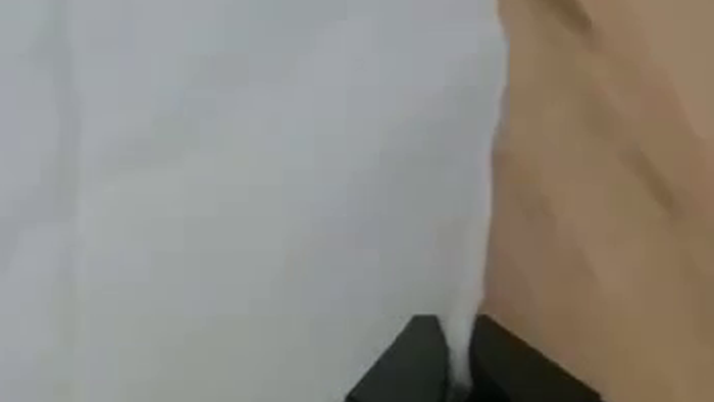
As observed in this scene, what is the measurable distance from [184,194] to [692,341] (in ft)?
0.479

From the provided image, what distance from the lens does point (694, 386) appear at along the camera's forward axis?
17.7 centimetres

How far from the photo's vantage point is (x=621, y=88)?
18.7 cm

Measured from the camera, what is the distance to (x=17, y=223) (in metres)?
0.181

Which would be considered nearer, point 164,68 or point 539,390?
point 539,390

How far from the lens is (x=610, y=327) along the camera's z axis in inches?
7.03

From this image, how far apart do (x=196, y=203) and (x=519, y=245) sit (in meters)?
0.089

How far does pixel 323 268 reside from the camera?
181 mm

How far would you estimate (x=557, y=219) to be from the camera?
7.18 inches

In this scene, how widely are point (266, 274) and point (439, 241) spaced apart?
0.048 meters

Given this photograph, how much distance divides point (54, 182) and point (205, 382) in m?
0.068

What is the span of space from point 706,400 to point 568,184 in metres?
0.071

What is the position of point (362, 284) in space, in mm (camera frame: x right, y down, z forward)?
(2, 23, 181)

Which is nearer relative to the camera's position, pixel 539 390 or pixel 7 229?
pixel 539 390

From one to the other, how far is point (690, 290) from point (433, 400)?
137 millimetres

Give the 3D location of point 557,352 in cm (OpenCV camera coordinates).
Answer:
(5.5, 4.1, 17.8)

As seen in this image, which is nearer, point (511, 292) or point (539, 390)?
point (539, 390)

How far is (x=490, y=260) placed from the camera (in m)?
0.181

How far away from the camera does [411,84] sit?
18.6cm

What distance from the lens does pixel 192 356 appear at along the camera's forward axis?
17.8 centimetres

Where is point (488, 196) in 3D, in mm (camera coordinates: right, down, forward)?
(37, -1, 183)
